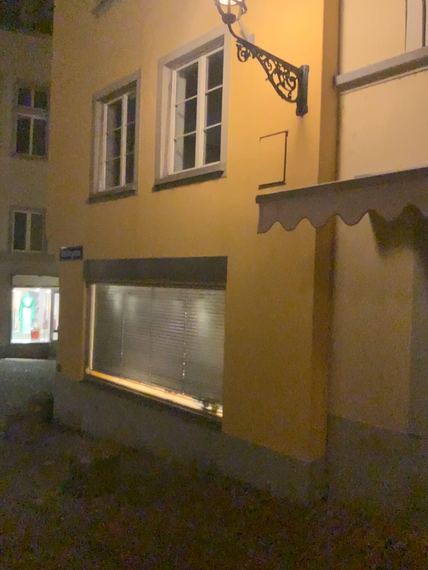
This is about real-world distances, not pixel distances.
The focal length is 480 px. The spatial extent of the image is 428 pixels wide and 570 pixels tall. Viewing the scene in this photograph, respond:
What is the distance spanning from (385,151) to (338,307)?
1389 millimetres

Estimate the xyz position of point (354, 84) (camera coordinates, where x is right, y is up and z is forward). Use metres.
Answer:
(1.24, 1.70, 4.20)

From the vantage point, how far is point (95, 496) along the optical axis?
444cm

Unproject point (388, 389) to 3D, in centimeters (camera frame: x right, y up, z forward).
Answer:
(145, -92, 396)

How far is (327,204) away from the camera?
2561 mm

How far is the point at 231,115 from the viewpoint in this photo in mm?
4922

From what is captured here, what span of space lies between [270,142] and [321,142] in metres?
0.54

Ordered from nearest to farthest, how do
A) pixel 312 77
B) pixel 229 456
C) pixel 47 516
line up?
pixel 47 516 < pixel 312 77 < pixel 229 456

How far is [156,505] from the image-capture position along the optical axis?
4246 mm

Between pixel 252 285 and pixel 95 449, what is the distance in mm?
2246

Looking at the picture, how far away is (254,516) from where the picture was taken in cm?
402

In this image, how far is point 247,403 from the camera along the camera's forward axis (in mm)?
4754

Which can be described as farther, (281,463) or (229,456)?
(229,456)

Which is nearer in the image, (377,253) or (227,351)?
(377,253)

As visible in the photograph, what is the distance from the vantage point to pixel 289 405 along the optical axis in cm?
438

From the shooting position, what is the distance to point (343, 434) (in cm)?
423

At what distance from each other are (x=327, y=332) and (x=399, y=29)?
264 cm

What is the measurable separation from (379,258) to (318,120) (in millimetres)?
1372

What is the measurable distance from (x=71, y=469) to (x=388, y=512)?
2.87 m

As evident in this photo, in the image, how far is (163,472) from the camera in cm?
487

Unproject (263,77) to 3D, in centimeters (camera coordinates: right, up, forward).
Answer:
(49, 196, 468)

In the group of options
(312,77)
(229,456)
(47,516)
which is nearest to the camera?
(47,516)

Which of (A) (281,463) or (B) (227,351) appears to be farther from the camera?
(B) (227,351)
